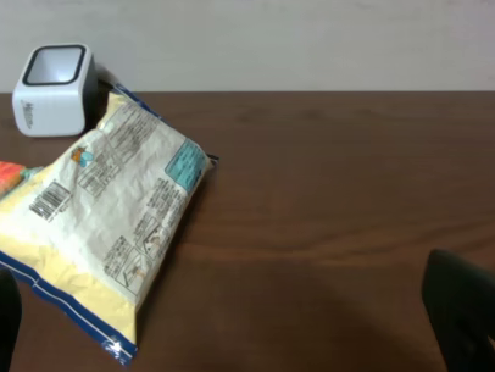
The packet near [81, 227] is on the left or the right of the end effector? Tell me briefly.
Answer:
The packet near [81, 227] lies to the gripper's left.
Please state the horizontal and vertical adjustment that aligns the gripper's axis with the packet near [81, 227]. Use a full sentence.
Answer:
It's 8.6 cm to the left and 8.2 cm down in the gripper's frame.
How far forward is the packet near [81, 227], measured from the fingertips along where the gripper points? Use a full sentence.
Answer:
The packet near [81, 227] lies ahead of the gripper tips, along the gripper axis, by 14.3 cm.
